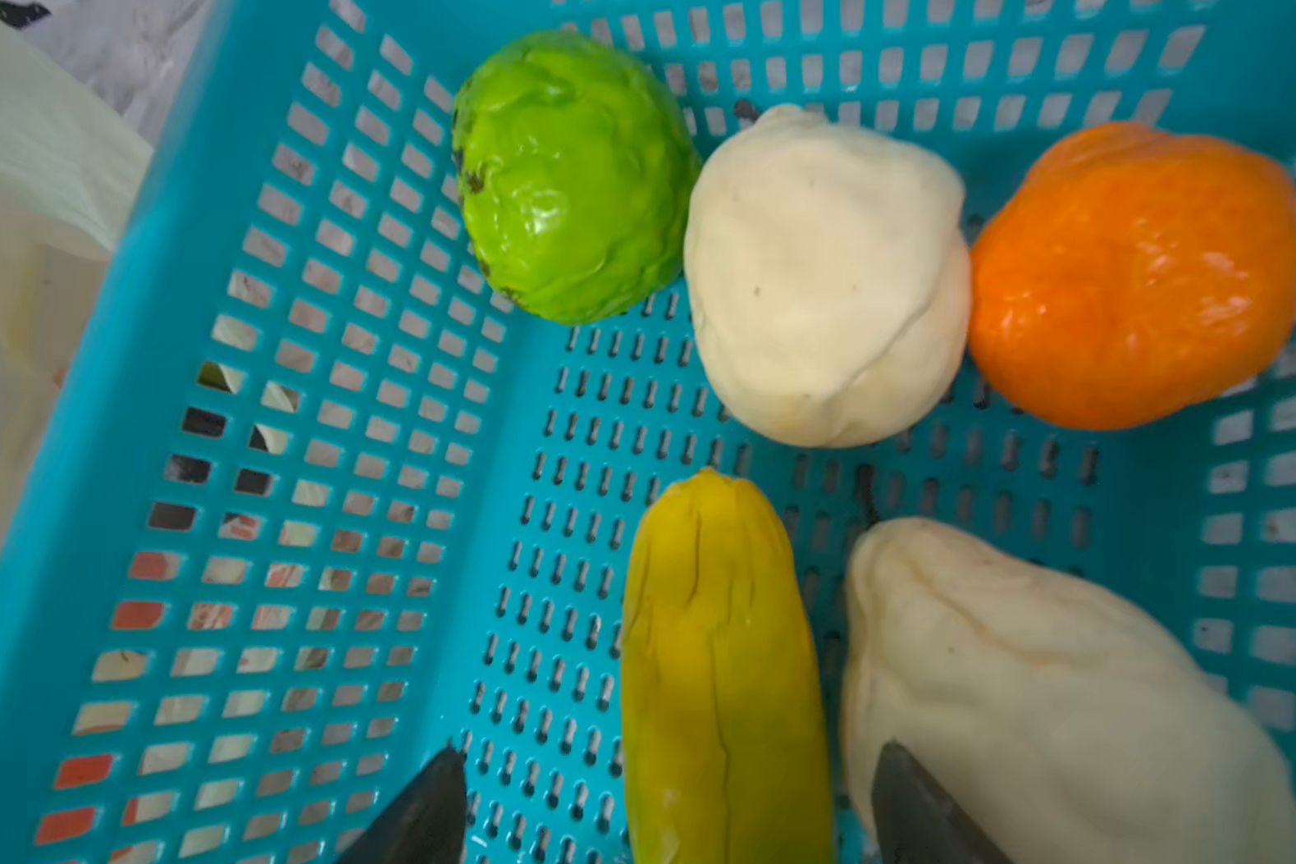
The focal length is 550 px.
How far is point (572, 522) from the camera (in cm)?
18.9
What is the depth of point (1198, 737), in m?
0.079
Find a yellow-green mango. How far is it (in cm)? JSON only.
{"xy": [718, 706], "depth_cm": 10.9}
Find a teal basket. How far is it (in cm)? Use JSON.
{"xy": [303, 521], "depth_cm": 15.0}
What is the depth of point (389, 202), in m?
0.156
